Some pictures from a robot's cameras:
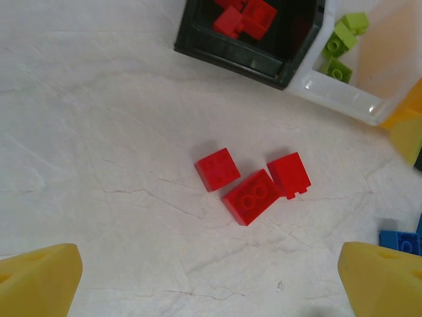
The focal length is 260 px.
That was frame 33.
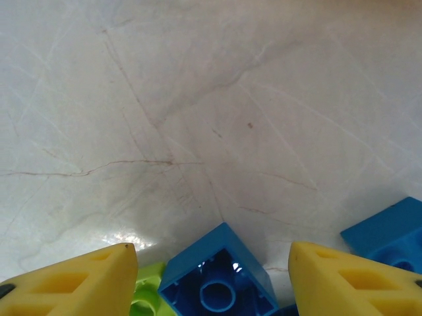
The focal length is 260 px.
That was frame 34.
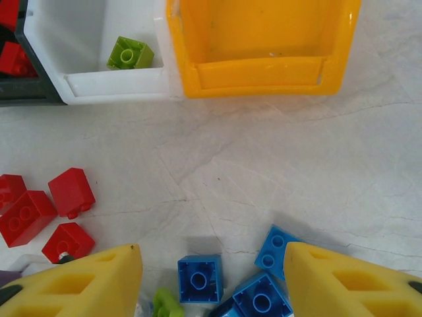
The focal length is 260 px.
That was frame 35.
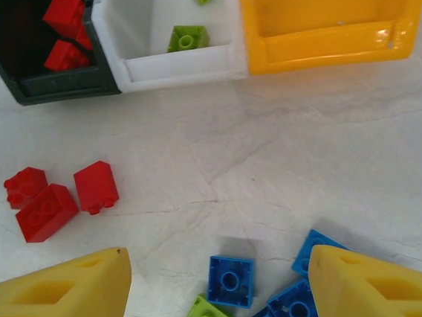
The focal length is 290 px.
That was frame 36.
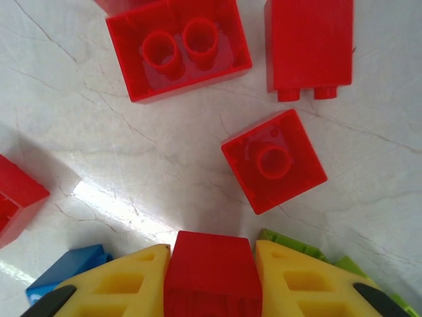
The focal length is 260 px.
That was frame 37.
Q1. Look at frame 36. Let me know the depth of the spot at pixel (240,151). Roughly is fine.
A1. Roughly 26 centimetres from the viewpoint.

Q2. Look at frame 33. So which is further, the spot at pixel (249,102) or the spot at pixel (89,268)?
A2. It's the spot at pixel (249,102).

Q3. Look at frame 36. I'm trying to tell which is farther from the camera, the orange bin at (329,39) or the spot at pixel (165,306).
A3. The spot at pixel (165,306) is the farther one.

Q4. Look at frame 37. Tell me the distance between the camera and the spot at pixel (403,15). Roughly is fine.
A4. The spot at pixel (403,15) sits about 11 centimetres away.

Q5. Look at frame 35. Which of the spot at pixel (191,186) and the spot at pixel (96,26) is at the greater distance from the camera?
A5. The spot at pixel (96,26) lies farther out.

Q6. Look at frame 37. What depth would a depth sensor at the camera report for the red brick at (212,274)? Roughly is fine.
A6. The depth is 8 centimetres.

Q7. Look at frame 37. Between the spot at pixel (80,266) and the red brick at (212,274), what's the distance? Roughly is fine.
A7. That's roughly 7 centimetres.

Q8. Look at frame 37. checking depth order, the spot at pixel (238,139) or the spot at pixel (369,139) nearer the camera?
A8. The spot at pixel (238,139) is closest.

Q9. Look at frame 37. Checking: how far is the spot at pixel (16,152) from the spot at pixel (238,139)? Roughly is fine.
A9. approx 11 centimetres

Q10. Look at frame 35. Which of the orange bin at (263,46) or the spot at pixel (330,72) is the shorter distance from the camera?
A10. The spot at pixel (330,72), it seems.

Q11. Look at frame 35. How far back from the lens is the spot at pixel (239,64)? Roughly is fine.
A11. The camera is 18 centimetres from the spot at pixel (239,64).

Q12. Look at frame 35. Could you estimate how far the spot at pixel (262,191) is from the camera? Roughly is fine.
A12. I'd estimate 22 centimetres.

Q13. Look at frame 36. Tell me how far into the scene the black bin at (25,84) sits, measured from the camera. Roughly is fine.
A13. Close to 30 centimetres.

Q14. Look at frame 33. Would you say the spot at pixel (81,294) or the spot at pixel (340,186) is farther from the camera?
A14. the spot at pixel (340,186)

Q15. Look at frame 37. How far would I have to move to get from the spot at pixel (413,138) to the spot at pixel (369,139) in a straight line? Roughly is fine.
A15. 2 centimetres

